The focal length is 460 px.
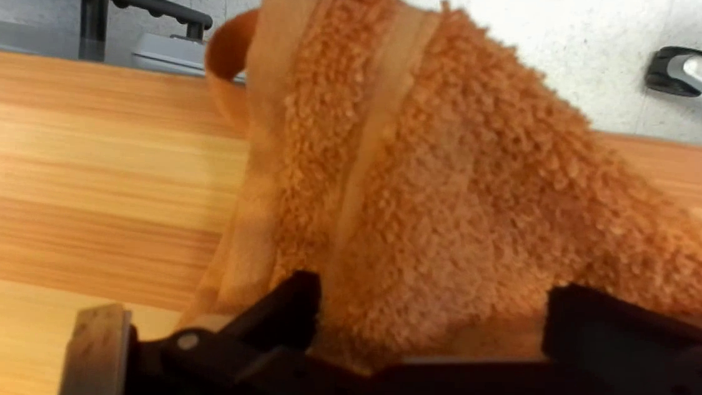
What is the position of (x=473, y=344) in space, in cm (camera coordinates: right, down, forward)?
(3.3, 3.9, 12.2)

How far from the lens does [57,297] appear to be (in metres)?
0.155

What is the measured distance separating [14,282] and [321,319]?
0.112 m

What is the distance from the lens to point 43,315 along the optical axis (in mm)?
158

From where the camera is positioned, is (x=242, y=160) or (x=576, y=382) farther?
(x=242, y=160)

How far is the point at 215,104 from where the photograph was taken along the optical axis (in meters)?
0.128

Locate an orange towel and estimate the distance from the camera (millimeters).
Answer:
(476, 219), 116 millimeters

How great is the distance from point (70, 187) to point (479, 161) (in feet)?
0.407

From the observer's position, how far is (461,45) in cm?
10.7

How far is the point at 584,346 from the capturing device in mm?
111

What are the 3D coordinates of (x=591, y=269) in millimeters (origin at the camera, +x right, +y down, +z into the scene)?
(60, 18, 115)

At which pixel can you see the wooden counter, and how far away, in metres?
(70, 219), 0.146 metres

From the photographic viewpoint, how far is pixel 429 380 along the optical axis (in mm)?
83

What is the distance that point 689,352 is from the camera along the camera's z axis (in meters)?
0.085

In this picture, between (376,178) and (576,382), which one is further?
(376,178)

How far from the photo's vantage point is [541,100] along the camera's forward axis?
105mm

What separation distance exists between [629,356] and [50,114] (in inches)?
6.64

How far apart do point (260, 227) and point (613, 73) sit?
2.542 ft

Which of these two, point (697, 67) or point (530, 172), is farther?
point (697, 67)
